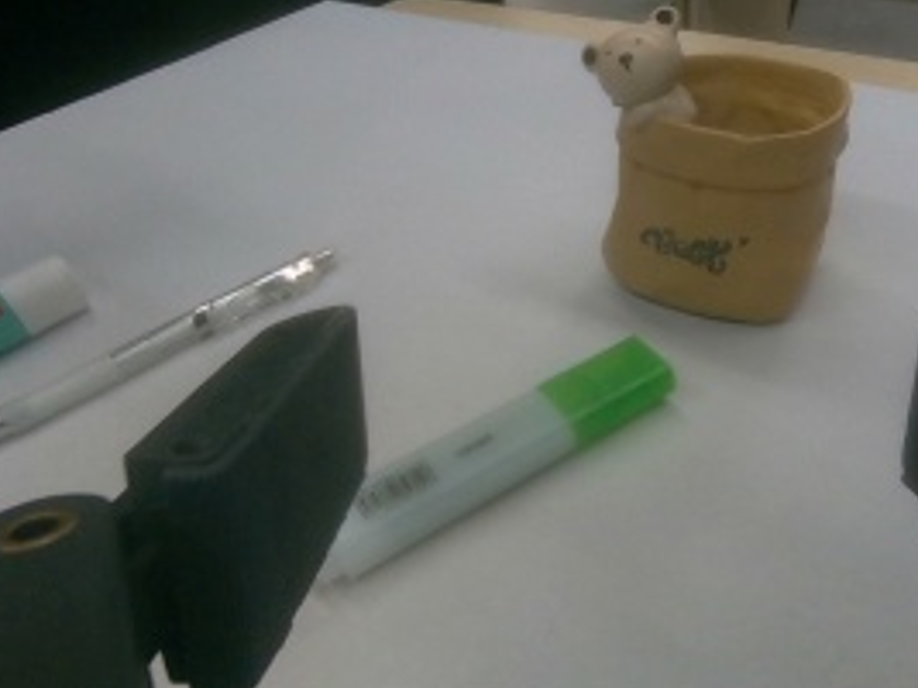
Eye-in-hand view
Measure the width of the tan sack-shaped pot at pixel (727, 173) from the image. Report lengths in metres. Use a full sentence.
The tan sack-shaped pot at pixel (727, 173) is approximately 0.07 metres in width.
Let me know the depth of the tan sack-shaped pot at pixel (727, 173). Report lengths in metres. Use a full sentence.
The camera sees the tan sack-shaped pot at pixel (727, 173) at a depth of 0.24 metres.
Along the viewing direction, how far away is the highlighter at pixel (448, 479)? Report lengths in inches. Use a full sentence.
Looking through the camera, the highlighter at pixel (448, 479) is about 8 inches away.
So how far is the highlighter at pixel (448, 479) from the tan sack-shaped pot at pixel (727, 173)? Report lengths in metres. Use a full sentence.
Measured point to point, the highlighter at pixel (448, 479) and the tan sack-shaped pot at pixel (727, 173) are 0.13 metres apart.
